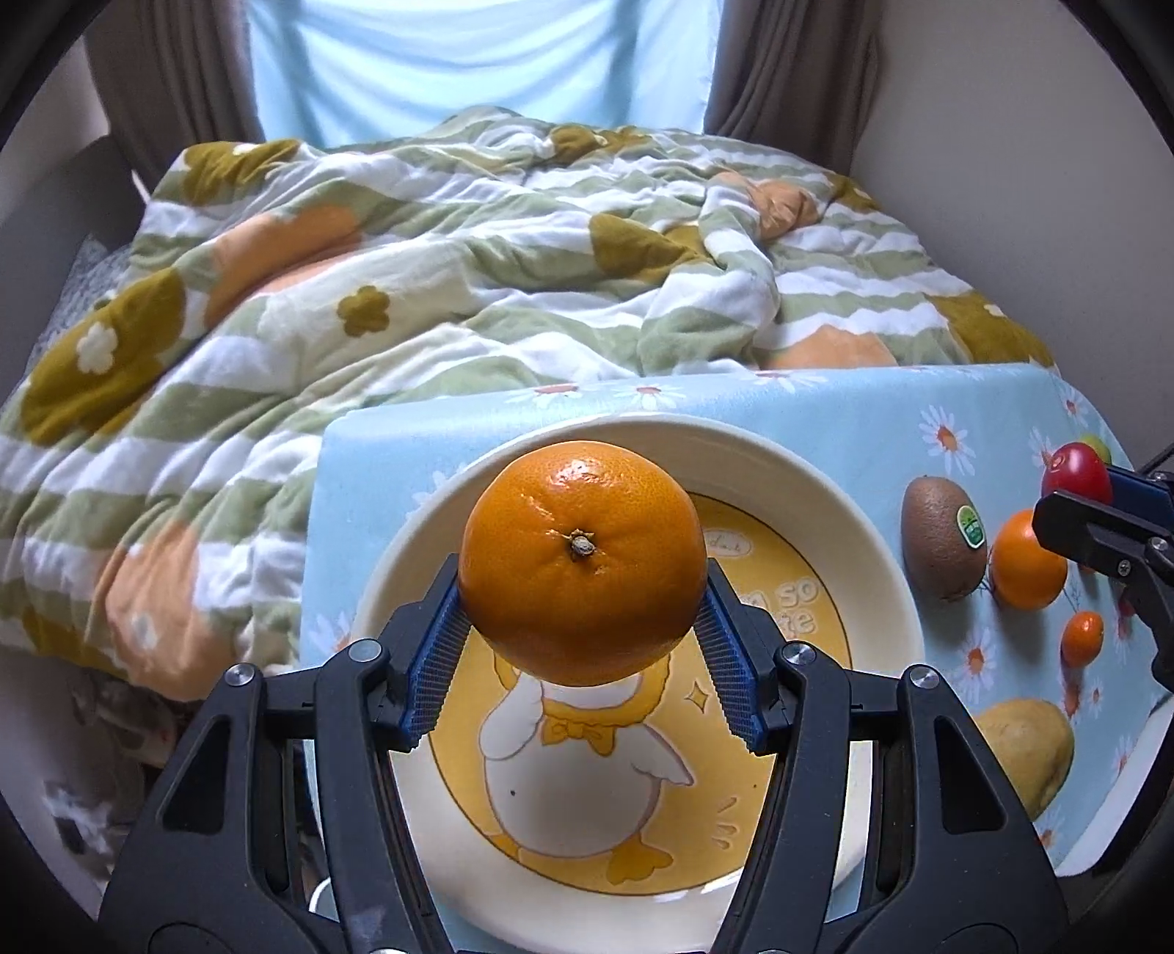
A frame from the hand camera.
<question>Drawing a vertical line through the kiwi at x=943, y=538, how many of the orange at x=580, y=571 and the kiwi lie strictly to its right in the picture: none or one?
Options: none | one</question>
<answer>none</answer>
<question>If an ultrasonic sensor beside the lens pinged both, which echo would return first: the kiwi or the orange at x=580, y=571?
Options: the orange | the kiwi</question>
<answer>the orange</answer>
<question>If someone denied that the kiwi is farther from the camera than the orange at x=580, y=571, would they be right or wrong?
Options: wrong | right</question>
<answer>wrong</answer>
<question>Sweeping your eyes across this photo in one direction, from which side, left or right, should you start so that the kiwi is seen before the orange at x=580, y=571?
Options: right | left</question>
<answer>right</answer>
